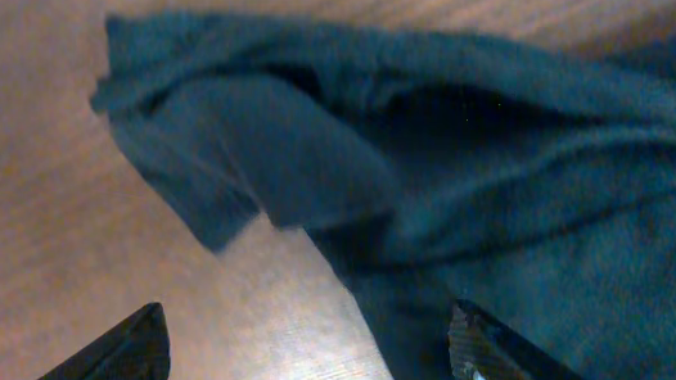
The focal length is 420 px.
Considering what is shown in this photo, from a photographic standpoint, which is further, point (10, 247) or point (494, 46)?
point (10, 247)

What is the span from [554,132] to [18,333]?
228 millimetres

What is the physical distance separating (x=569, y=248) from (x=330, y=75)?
88 mm

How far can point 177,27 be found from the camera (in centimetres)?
13.7

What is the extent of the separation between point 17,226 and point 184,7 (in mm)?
120

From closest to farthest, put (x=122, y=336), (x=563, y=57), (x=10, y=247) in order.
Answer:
(x=122, y=336) < (x=563, y=57) < (x=10, y=247)

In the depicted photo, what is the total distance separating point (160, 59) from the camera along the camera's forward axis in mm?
140

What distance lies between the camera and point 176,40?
0.138 metres

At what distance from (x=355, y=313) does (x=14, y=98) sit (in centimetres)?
16.0

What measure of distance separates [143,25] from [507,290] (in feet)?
0.492

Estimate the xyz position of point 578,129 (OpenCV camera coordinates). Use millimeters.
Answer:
(67, -17, 120)

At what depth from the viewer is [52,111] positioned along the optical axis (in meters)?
0.157

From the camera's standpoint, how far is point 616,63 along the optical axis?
0.118m

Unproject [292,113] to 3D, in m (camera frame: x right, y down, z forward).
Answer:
(-0.014, -0.024, 0.129)

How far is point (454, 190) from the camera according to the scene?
0.408ft

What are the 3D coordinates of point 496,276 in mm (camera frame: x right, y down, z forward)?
(49, 27, 132)

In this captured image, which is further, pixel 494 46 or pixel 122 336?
pixel 494 46

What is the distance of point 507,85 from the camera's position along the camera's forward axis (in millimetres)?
119

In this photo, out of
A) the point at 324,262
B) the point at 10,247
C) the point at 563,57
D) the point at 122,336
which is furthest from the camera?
the point at 10,247

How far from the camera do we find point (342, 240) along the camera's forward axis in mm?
139

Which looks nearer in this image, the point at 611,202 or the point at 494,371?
the point at 494,371

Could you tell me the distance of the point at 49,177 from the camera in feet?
0.534
